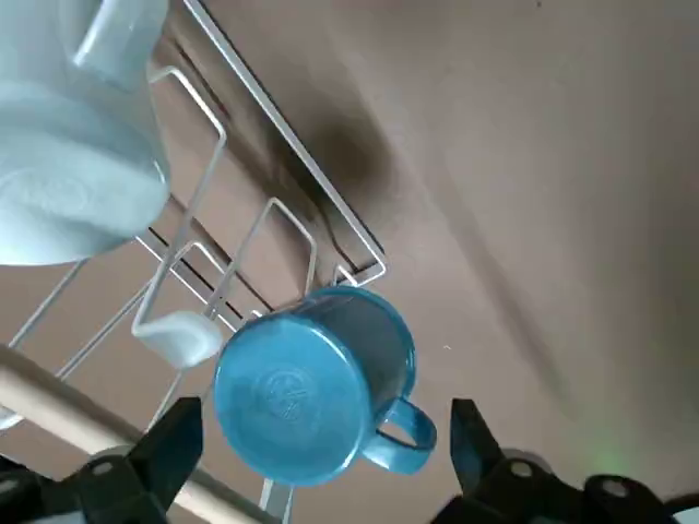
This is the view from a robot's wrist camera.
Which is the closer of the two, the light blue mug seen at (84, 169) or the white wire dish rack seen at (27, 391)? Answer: I'd say the light blue mug.
